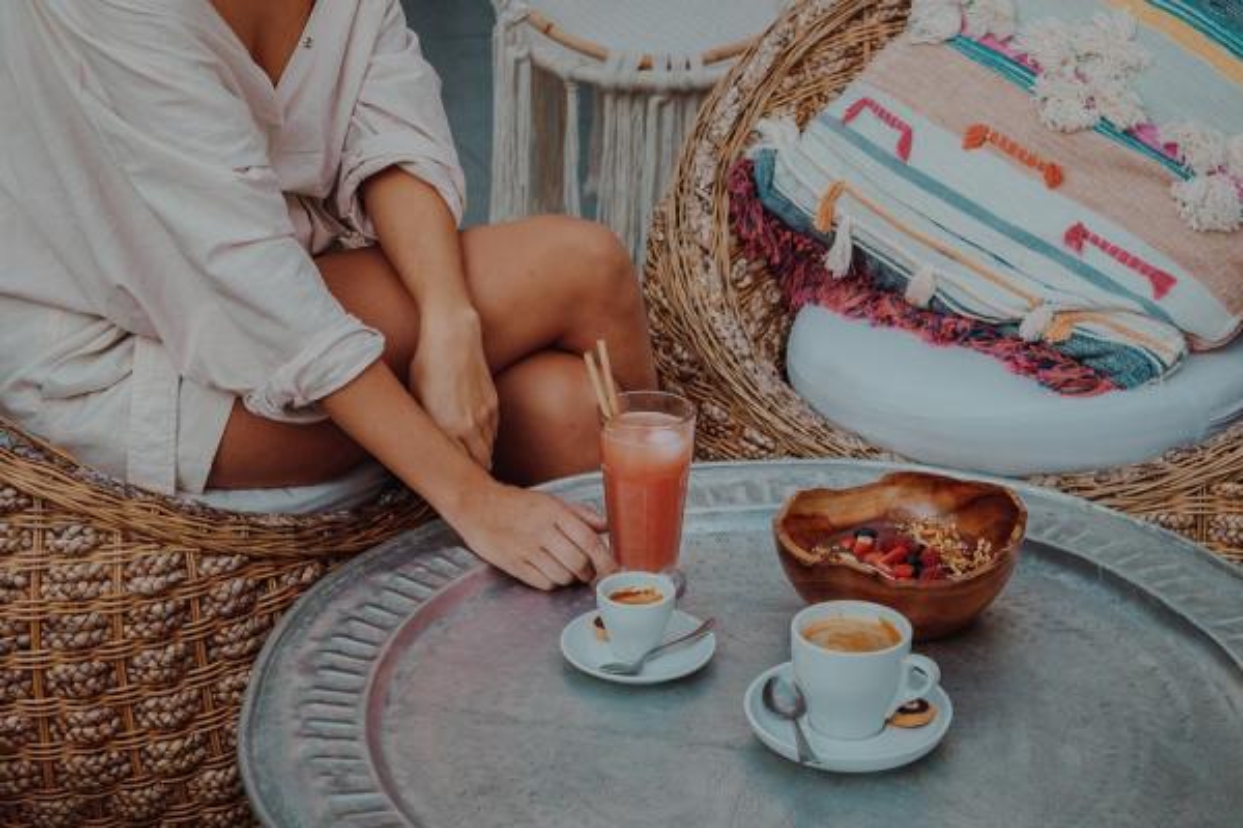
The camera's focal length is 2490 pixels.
Query: What's the range from the camera to the silver spoon near (657,651)?
Result: About 1.80 m
Query: Estimate the true distance between the glass of smoothie near (647,479) and the wooden bowl near (902,506).
Result: About 0.20 m
Query: farther from camera: the white espresso cup near (856,673) or the glass of smoothie?
Result: The glass of smoothie
Query: Which one's further back, the wooden bowl or the white saucer near (846,748)?
Result: The wooden bowl
Query: Could you estimate how far the spot at pixel (1061,292) is from the camera?
Result: About 2.61 m
Query: Give me the depth of the spot at pixel (34,646).
Result: About 2.09 m
